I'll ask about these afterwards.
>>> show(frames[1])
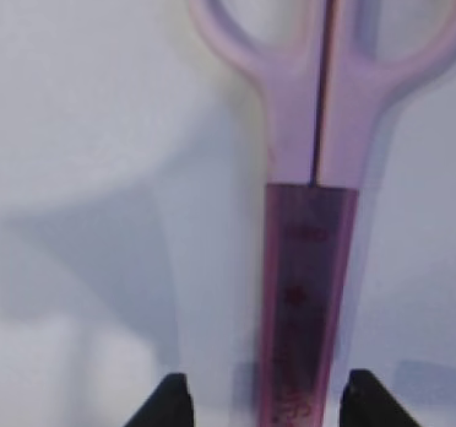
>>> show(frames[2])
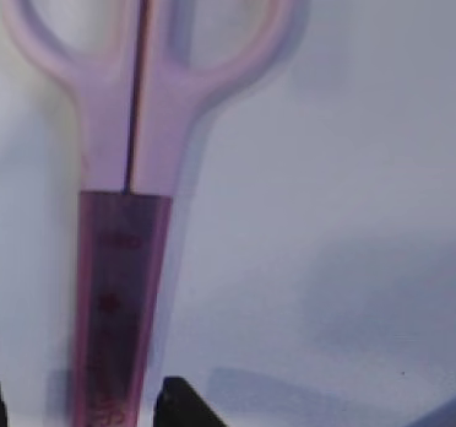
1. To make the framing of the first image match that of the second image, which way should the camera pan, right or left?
Right.
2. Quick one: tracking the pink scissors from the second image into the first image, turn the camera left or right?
Right.
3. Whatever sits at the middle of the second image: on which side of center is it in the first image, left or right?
Right.
